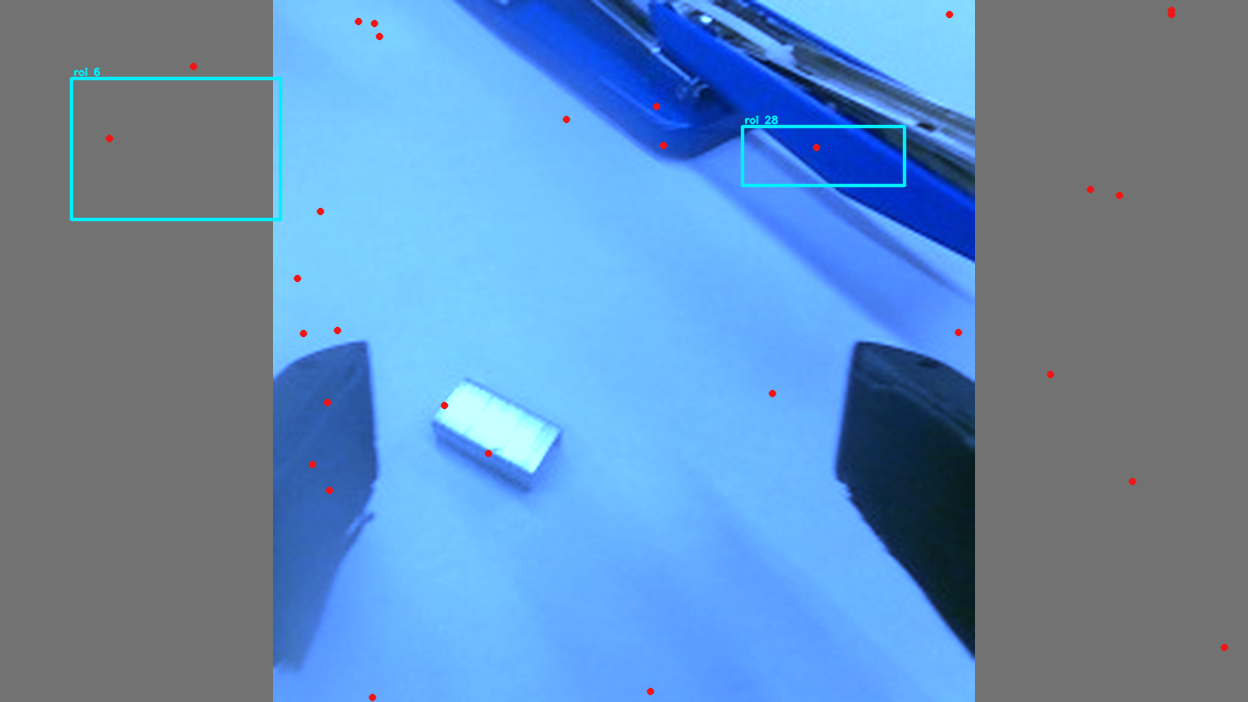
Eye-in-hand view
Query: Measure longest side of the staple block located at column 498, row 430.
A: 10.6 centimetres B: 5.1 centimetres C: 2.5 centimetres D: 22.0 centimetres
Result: C
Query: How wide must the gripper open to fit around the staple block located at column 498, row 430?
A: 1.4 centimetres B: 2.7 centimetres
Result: A
